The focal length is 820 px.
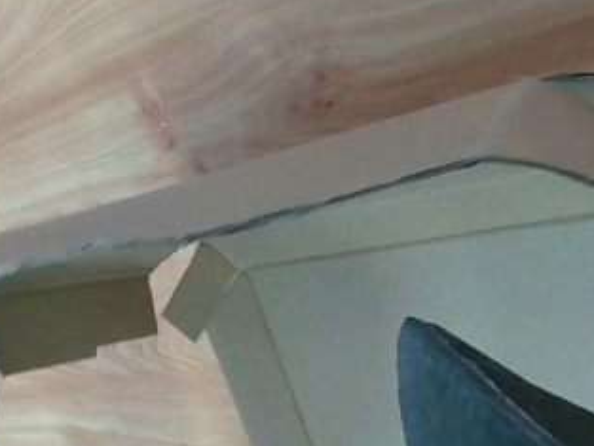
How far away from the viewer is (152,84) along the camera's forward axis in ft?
1.215

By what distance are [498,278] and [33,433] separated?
358 millimetres

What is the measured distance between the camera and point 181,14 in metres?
0.348

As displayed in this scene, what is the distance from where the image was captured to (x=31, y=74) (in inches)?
16.18

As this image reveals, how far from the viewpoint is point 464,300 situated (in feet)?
1.056

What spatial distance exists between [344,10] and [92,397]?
290mm

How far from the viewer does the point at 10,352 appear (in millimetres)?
238

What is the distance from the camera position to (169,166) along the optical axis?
0.382 meters

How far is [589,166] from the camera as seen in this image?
6.54 inches

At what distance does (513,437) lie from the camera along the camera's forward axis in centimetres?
9.6

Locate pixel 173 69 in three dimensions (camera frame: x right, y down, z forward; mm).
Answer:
(-56, -68, 361)

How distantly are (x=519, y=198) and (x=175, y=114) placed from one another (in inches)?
6.17

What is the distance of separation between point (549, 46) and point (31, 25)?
0.820ft

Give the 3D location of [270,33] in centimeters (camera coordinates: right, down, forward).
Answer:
(-1.2, -7.6, 32.9)

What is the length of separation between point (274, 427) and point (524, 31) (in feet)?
0.712

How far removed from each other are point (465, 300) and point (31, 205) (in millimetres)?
252

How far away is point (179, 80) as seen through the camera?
36.2 cm

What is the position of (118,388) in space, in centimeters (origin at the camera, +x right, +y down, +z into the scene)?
(-10.4, 9.6, 46.1)
